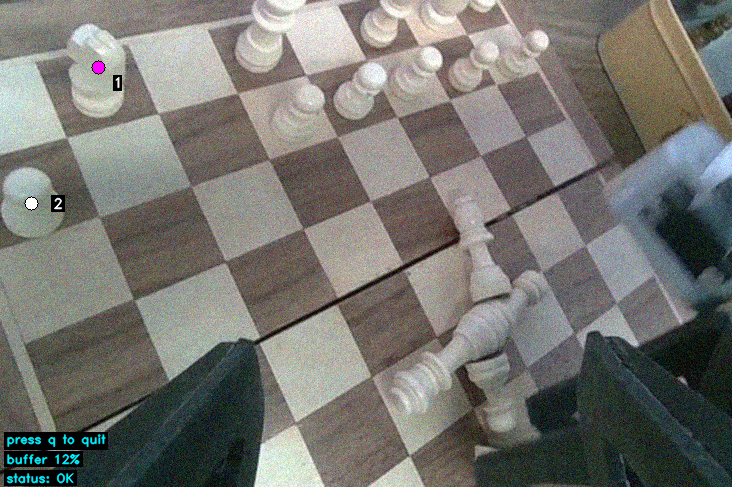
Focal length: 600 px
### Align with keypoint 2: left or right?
Left.

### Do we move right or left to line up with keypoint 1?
Left.

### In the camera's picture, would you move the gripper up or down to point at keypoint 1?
Up.

